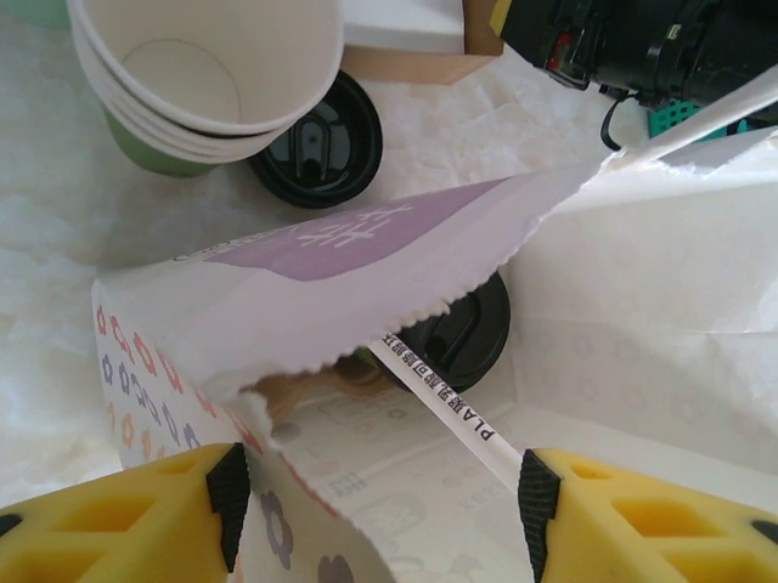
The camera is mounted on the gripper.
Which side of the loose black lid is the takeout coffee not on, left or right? left
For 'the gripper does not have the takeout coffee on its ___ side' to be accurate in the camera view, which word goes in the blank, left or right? left
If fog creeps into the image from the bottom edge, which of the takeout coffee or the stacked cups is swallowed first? the takeout coffee
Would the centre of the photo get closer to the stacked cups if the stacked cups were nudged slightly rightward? yes
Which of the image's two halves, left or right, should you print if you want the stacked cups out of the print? right
